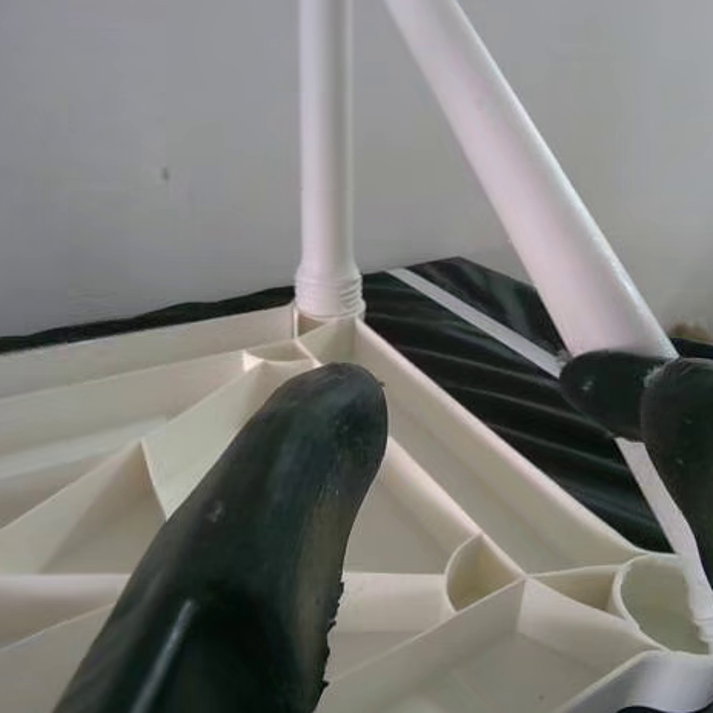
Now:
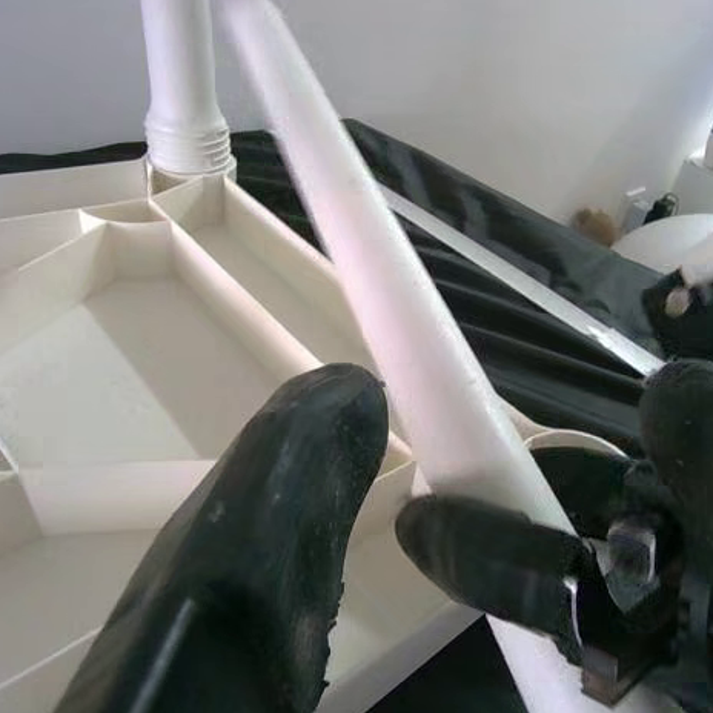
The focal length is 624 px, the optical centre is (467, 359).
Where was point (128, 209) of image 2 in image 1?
[280, 349]
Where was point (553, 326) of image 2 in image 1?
hidden
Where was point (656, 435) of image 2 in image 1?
on the gripper
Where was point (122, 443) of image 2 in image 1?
hidden
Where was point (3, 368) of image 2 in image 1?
[180, 485]
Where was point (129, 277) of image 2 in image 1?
hidden
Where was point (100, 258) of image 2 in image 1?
[256, 392]
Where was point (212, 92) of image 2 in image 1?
[350, 250]
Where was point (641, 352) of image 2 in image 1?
out of view
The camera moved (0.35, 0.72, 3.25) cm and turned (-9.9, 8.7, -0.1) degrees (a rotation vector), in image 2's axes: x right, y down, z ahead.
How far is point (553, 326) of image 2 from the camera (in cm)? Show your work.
Match in image 1: hidden, so can't triangulate
Depth by eye ≈ 35.8 cm
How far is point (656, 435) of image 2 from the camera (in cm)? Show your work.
Match in image 1: it moves with the camera, so can't triangulate
Depth by eye ≈ 9.3 cm
